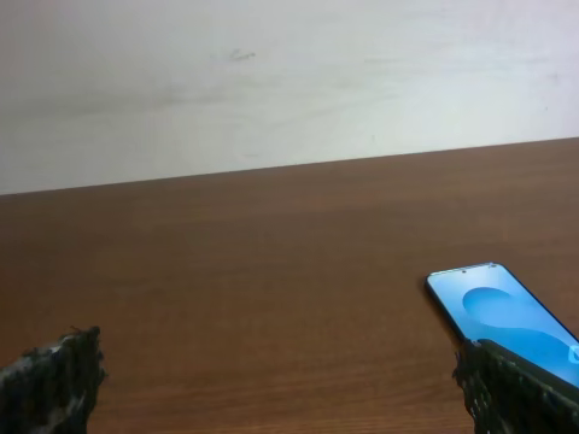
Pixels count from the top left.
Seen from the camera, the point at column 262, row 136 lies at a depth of 60.7 centimetres.
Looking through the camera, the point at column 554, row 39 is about 54.0 centimetres away.
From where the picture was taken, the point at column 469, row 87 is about 57.3 centimetres away.
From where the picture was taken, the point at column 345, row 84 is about 56.8 centimetres away.
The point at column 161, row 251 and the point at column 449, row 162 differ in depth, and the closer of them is the point at column 161, row 251.
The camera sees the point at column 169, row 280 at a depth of 40.6 centimetres.
